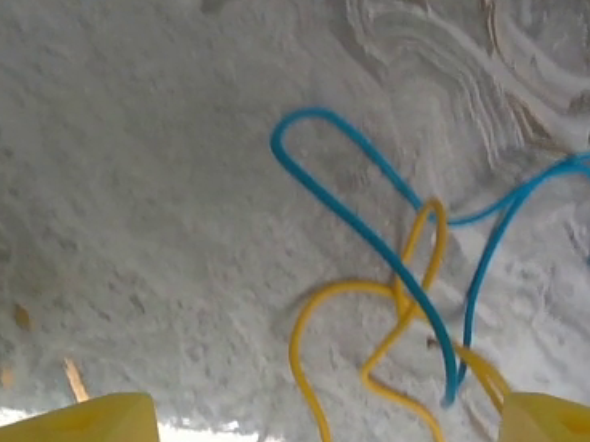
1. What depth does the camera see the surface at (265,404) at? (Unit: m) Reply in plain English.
Roughly 0.136 m.
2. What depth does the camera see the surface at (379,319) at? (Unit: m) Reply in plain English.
Roughly 0.145 m.
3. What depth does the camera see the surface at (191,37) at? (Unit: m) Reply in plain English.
Roughly 0.112 m.
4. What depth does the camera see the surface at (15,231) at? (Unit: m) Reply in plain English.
Roughly 0.106 m.
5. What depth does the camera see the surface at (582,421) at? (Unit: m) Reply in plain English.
Roughly 0.079 m.
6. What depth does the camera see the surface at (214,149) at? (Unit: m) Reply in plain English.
Roughly 0.118 m.
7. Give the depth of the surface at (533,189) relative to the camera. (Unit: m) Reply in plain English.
About 0.159 m.
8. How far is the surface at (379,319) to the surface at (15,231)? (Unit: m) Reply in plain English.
I'd say 0.079 m.
